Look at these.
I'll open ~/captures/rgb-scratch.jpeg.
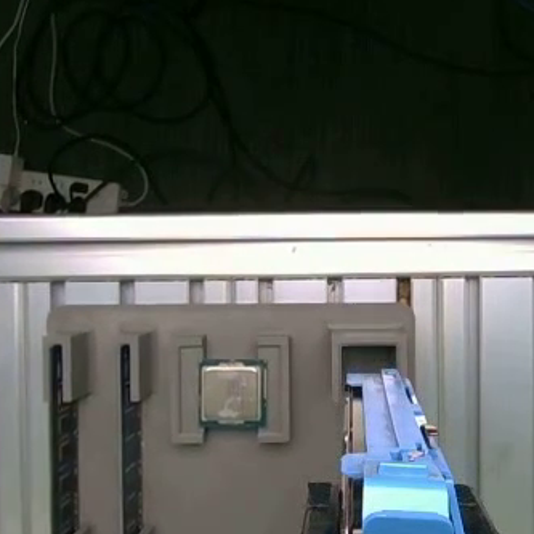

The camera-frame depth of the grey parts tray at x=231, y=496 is 353 mm.
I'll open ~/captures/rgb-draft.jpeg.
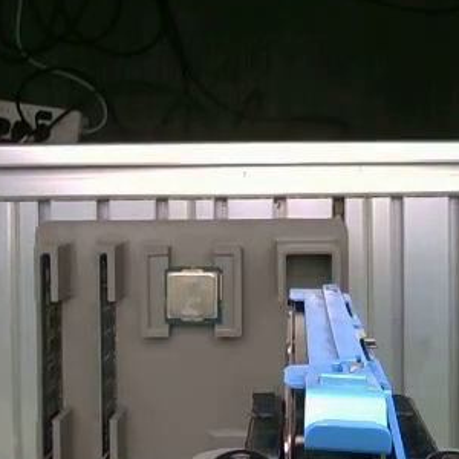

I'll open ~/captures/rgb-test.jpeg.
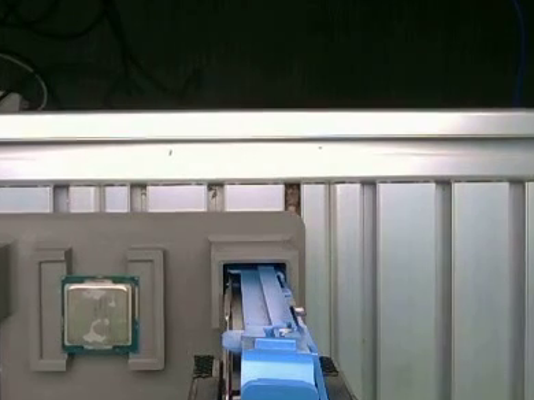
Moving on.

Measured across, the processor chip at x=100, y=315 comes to 36 mm.
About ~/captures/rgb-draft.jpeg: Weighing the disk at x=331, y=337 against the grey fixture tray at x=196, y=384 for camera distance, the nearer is the disk.
